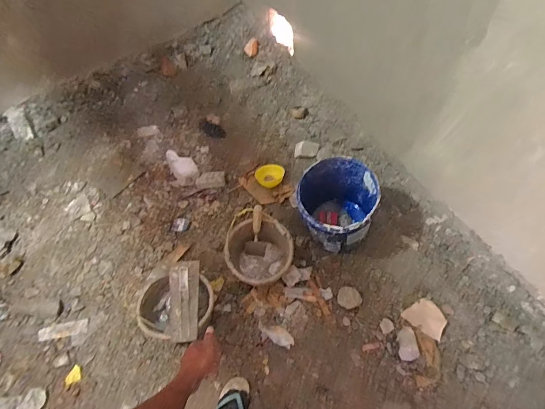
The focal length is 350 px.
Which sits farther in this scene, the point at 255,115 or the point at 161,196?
the point at 255,115

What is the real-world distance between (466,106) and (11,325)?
1.74 meters

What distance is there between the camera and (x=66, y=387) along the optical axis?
3.927ft

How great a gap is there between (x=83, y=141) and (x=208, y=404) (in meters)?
1.23

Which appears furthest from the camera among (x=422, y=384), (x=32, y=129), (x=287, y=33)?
(x=287, y=33)

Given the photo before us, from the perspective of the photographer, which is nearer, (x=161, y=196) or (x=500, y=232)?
(x=500, y=232)

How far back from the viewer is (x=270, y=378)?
1.25 m

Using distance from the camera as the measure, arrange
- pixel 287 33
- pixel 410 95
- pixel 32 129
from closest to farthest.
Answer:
pixel 410 95 < pixel 32 129 < pixel 287 33

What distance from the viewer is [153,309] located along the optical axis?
49.56 inches

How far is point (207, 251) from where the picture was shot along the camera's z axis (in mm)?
1503

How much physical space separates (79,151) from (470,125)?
5.268 feet

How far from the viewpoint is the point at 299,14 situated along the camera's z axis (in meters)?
1.79

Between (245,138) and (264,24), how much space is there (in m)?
0.73

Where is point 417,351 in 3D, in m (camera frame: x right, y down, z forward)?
(0.530, 0.537, 1.280)

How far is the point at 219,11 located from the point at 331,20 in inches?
29.28

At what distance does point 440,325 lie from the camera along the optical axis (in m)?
1.32

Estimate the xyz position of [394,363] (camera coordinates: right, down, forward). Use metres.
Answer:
(0.442, 0.574, 1.270)

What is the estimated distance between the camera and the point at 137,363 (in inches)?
49.77

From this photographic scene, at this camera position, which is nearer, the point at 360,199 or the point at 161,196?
the point at 360,199

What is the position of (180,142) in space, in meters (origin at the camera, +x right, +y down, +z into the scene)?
(-0.462, -0.310, 1.763)

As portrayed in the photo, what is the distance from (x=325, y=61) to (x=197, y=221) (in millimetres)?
1027

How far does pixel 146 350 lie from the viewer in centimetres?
128.5

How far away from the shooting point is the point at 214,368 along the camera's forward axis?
1275 millimetres
